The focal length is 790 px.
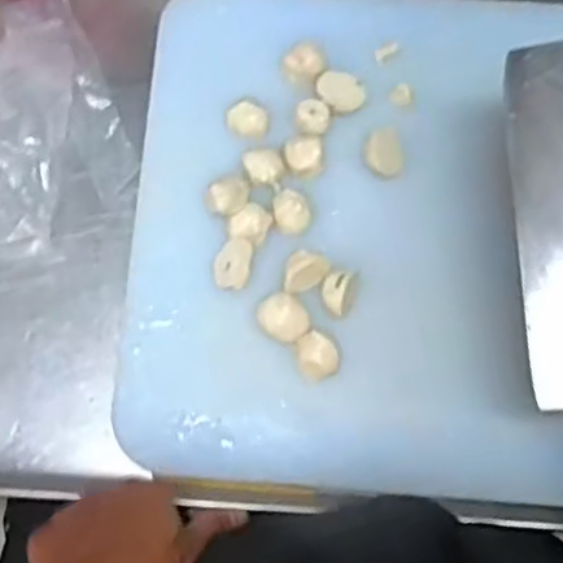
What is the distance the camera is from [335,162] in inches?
21.20

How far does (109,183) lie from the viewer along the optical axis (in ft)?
1.829

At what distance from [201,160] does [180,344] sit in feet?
0.418

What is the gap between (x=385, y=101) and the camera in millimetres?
545

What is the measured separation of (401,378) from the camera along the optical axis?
0.523 meters

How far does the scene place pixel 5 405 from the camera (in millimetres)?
512

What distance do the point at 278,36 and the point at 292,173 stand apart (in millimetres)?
103

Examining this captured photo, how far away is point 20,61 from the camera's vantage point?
0.557 meters

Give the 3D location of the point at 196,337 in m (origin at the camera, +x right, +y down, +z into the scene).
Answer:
(-0.054, 0.035, 0.504)

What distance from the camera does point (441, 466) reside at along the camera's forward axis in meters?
0.511

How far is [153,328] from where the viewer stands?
0.500 m

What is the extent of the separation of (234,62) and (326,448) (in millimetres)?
268

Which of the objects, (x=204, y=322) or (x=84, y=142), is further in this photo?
(x=84, y=142)

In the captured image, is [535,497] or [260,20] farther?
[260,20]

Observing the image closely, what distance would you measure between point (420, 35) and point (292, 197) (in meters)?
0.151

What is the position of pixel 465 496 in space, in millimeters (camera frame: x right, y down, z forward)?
(113, 132, 505)

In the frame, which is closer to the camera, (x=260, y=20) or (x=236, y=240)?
(x=236, y=240)

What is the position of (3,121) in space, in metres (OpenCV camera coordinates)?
(-0.185, -0.107, 0.514)

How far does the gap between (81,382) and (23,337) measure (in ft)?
0.161

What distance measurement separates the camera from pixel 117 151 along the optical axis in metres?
0.561

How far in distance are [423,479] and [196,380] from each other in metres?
0.155
